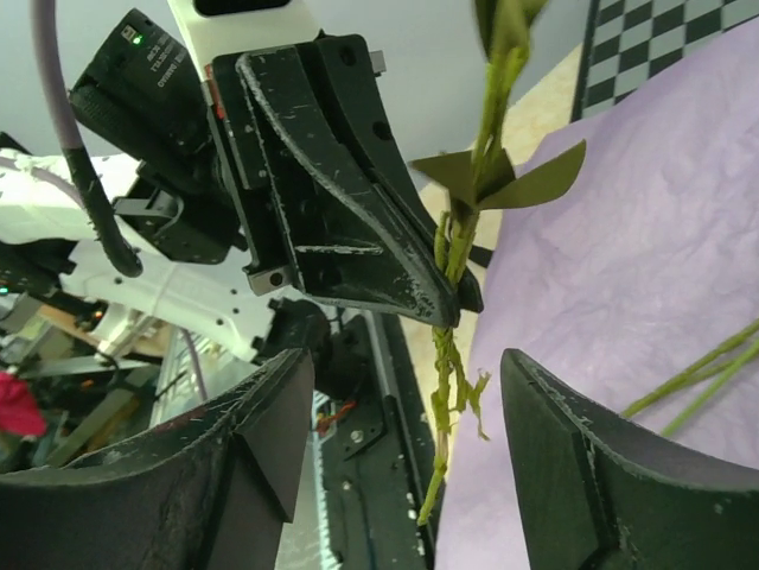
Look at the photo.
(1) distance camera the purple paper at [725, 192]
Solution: about 41.5 centimeters
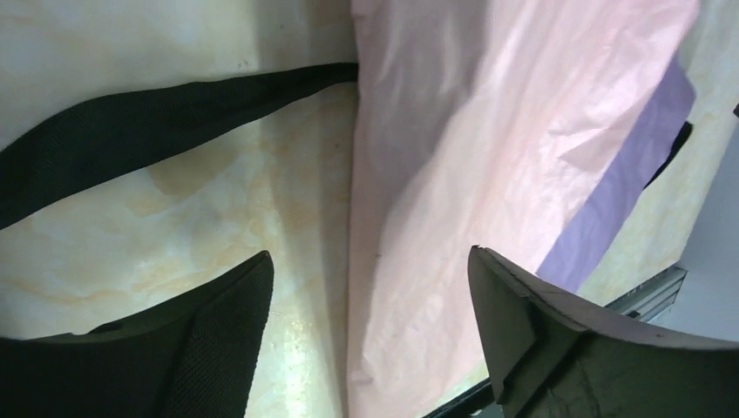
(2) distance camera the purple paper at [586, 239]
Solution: about 37.3 centimeters
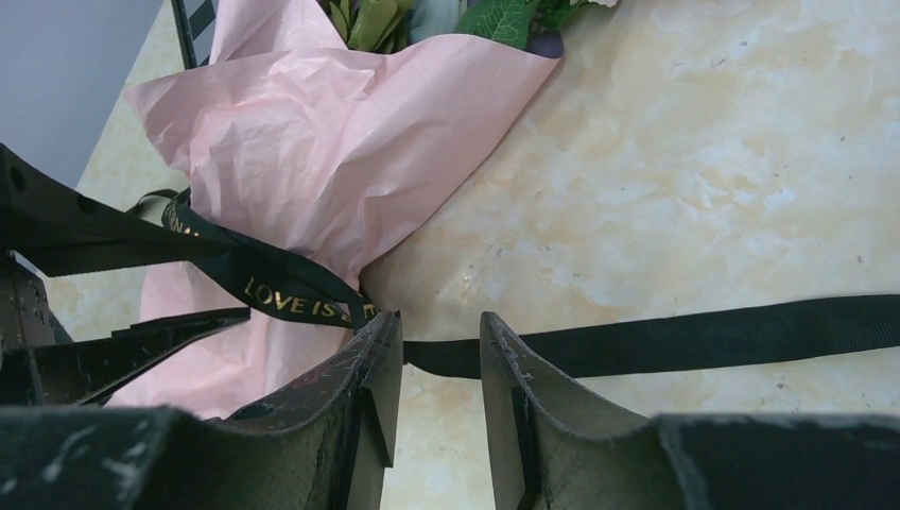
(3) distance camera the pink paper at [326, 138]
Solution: about 24.9 centimeters
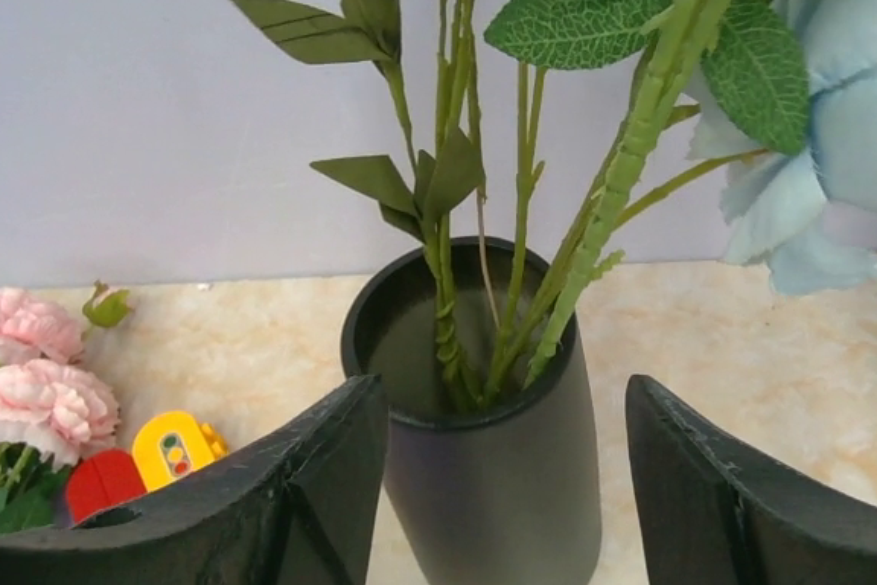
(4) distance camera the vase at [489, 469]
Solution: about 19.5 centimeters
